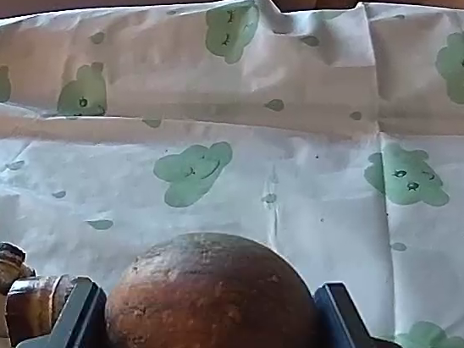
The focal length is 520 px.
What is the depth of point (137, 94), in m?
0.380
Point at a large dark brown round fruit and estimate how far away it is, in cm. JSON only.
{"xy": [211, 324], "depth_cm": 9.4}
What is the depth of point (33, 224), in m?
0.273
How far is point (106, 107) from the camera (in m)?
0.389
